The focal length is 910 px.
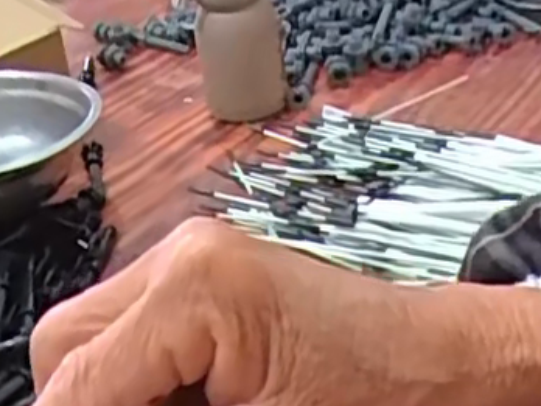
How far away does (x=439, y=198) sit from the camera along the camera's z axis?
611 mm

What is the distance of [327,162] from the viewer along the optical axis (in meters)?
0.68

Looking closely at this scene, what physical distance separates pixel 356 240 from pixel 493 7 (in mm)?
453

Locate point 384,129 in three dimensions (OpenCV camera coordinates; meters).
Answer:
(0.086, -0.055, 0.690)

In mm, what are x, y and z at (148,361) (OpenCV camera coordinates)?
(-29, 37, 214)

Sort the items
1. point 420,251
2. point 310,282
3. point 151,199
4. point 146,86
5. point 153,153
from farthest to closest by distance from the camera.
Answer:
point 146,86 > point 153,153 > point 151,199 > point 420,251 > point 310,282

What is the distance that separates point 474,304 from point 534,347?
0.063 ft

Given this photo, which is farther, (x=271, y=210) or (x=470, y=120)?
(x=470, y=120)

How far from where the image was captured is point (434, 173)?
0.64 meters

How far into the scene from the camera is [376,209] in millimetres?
609

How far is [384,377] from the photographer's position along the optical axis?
8.62 inches

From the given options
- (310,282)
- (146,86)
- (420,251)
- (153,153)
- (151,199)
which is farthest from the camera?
(146,86)

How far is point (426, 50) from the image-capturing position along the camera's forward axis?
35.63 inches

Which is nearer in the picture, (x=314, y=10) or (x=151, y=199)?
(x=151, y=199)

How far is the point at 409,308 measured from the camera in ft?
0.77

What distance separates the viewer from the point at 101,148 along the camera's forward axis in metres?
0.82

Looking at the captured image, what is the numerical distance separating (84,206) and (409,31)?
385 mm

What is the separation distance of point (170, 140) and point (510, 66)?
326mm

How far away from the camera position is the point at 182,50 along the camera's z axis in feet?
3.33

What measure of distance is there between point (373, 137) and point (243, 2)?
0.20m

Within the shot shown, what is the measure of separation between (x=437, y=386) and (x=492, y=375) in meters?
0.02

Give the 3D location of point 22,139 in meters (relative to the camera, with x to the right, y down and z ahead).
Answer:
(-0.211, -0.054, 0.766)

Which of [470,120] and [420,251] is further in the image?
[470,120]
